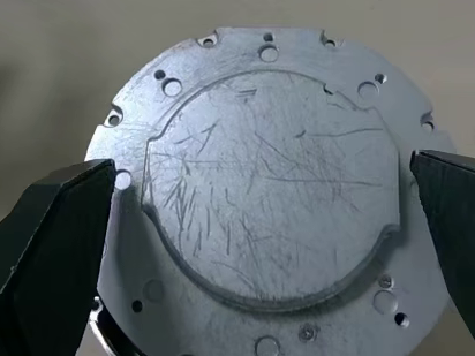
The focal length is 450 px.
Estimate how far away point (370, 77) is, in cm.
10.7
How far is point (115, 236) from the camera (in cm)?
9.7
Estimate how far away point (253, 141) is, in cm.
10.0
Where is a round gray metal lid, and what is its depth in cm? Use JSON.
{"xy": [261, 144], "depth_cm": 10.0}
